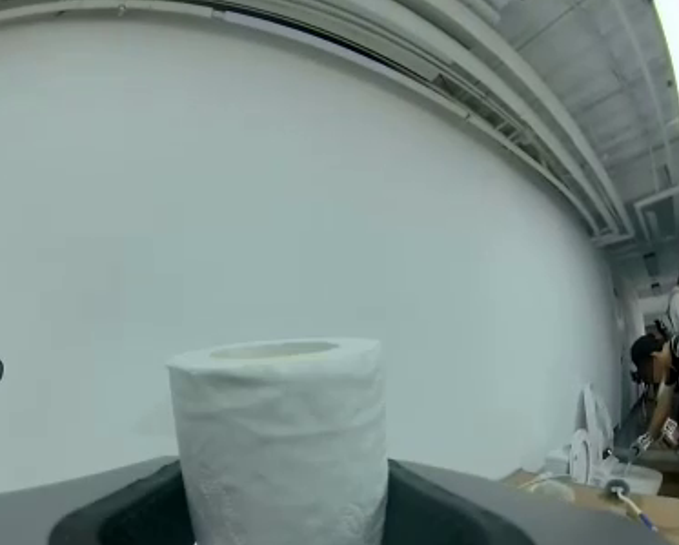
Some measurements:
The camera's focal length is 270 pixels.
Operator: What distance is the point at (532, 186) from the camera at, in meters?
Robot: Estimated at 1.904 meters.
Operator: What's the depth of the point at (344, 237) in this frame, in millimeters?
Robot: The camera is 856 millimeters from the point at (344, 237).
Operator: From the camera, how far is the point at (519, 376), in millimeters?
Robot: About 1172 millimeters.
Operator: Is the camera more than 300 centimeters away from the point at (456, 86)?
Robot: no
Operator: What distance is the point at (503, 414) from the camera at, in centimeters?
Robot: The camera is 104.1 centimeters from the point at (503, 414).
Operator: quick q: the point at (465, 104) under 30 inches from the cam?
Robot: no
